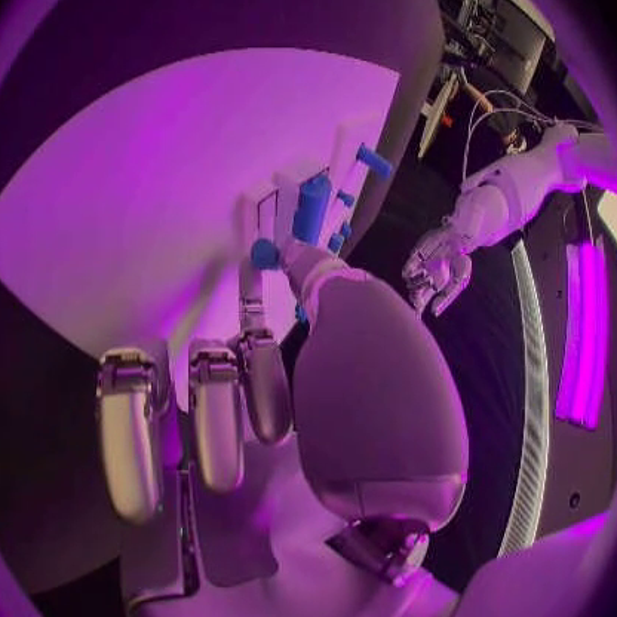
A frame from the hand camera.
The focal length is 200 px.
* **farther from camera (the block seen at (310,206) vs point (220,205)):** block seen at (310,206)
* **lens-to-point (245,200) distance (centimeters):** 11.5
* **point (119,241) vs point (224,318) nearer camera:** point (119,241)
* **lens-to-point (147,281) distance (centimeters):** 8.2
* **point (215,169)/point (193,134) farther from lens:** point (215,169)
* **point (220,205) distance from point (224,318) (centimeters):** 9.0
* **distance from point (215,169) to the block seen at (310,206) (centimeters):** 7.2
